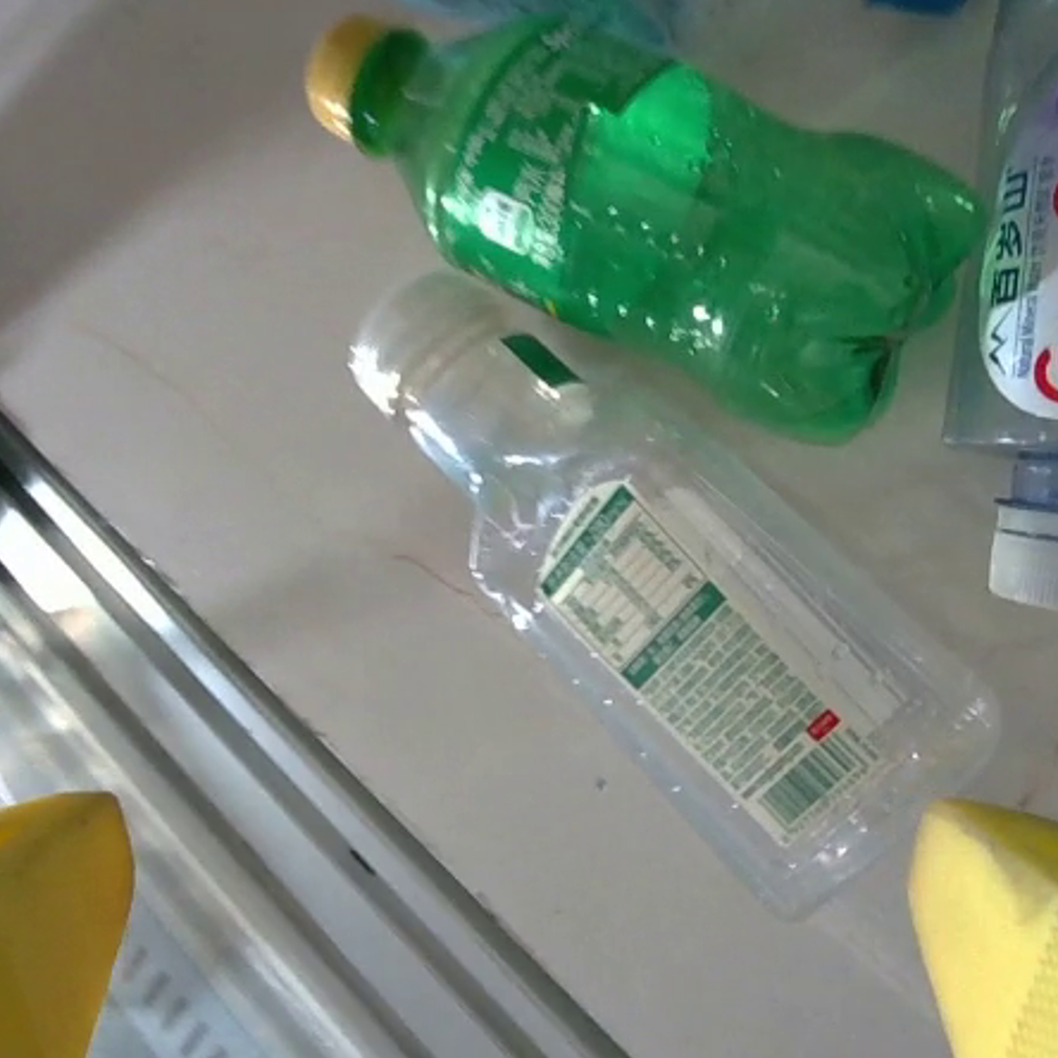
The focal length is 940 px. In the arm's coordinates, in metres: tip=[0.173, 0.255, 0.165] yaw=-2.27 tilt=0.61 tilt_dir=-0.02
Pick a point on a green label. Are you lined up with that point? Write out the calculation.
Green label: pixel (704, 677)
Spot straight below the gripper: (714, 682)
Error right in the image ≈ -0.002 m
Error up in the image ≈ 0.001 m
Image right, in the arm's axes = (cos(yaw), sin(yaw)) = (cos(-2.27), sin(-2.27)) = (-0.644, -0.765)
Image up, in the arm's axes = (-sin(yaw), cos(yaw)) = (0.765, -0.644)
Move = error right · image right + error up · image up = -0.002 · (-0.644, -0.765) + 0.001 · (0.765, -0.644) = (0.002, 0.001) m
New position = tip + move = (0.173, 0.255) + (0.002, 0.001) = (0.175, 0.256) m
Distance to move = √(0.002² + 0.001²) = 0.002 m
Lined up (within 0.02 m)? 0.002 < 0.02, so yes
